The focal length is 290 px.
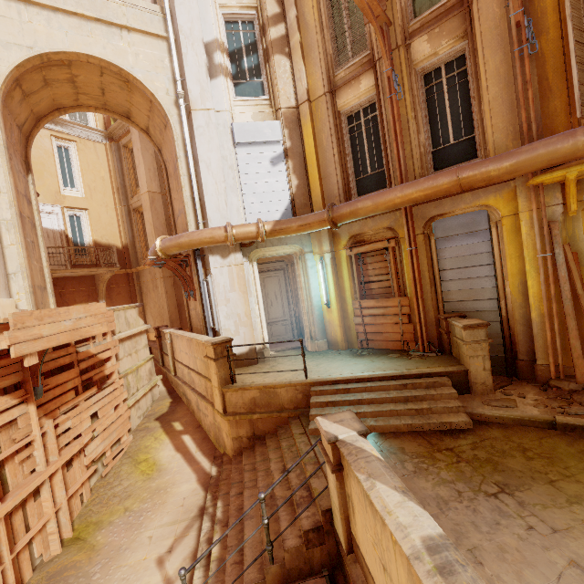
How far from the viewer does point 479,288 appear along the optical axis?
7.12m

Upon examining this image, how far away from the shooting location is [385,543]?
8.05 ft

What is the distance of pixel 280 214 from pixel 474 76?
5.83m

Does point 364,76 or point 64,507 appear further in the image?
point 364,76

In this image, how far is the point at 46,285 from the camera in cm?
923

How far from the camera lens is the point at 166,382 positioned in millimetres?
13141

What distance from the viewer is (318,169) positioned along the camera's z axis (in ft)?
30.4

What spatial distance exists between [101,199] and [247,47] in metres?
12.9

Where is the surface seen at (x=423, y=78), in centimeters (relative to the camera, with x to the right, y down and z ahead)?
(342, -553, 757)

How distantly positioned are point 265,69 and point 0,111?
23.8 ft

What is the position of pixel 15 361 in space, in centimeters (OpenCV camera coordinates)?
(-516, 131, 546)

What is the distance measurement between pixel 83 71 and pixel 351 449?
11.8 metres

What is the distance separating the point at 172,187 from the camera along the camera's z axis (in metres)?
10.8

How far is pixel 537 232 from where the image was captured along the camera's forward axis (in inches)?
228

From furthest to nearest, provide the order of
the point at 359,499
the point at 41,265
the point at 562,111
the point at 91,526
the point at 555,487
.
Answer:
the point at 41,265, the point at 91,526, the point at 562,111, the point at 555,487, the point at 359,499

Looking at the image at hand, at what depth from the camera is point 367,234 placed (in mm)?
8656

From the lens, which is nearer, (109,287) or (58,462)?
(58,462)

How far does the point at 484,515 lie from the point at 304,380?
402 centimetres

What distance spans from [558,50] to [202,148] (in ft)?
28.0

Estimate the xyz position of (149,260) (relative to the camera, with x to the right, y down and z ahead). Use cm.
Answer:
(-463, -102, 948)

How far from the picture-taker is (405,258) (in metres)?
7.91

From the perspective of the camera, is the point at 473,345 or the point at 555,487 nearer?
the point at 555,487

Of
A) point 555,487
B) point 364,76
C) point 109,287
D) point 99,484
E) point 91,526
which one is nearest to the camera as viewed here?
point 555,487
